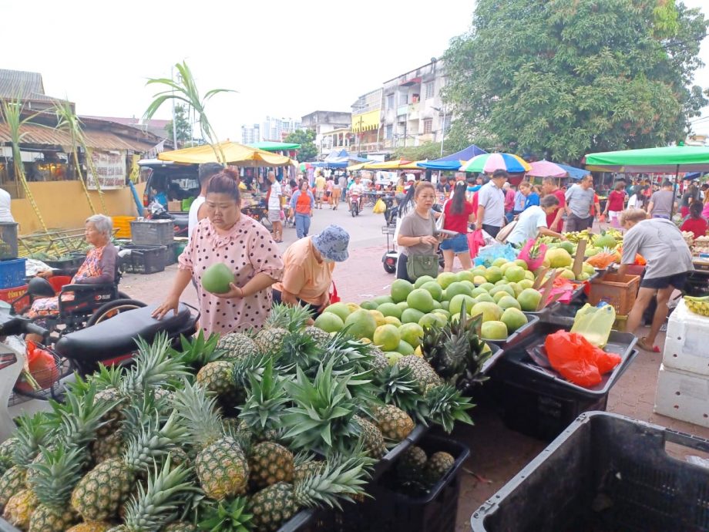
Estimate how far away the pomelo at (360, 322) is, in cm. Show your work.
Edge pixels: (344, 323), (376, 323)
True span ≈ 20.7 cm
Span in pixels = 376 - 344 = 32 px
Focal length ≈ 490 px
Depth = focal length × true span / span in pixels = 490 × 20.7 / 32 = 317.0 cm
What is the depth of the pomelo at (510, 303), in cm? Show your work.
Edge pixels: (497, 304), (519, 304)
True span ≈ 18.2 cm
Span in pixels = 519 - 497 = 22 px
Depth = focal length × true span / span in pixels = 490 × 18.2 / 22 = 405.4 cm
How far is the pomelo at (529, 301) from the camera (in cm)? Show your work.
Edge pixels: (516, 298), (541, 298)
True span ≈ 21.1 cm
Span in pixels = 541 - 516 = 25 px
Depth = focal length × true span / span in pixels = 490 × 21.1 / 25 = 413.6 cm
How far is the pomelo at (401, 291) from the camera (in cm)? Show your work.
Edge pixels: (390, 289), (413, 289)
True span ≈ 18.9 cm
Span in pixels = 413 - 390 = 23 px
Depth = focal length × true span / span in pixels = 490 × 18.9 / 23 = 402.7 cm
